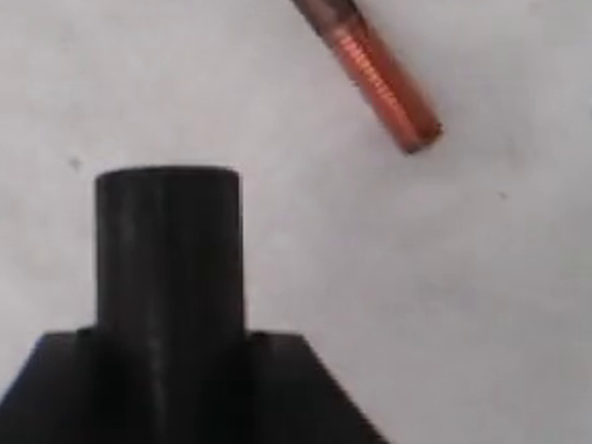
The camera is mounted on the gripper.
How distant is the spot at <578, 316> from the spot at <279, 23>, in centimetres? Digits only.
8.6

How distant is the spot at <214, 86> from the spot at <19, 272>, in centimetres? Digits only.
5.7

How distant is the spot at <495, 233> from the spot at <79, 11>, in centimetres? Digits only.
9.9

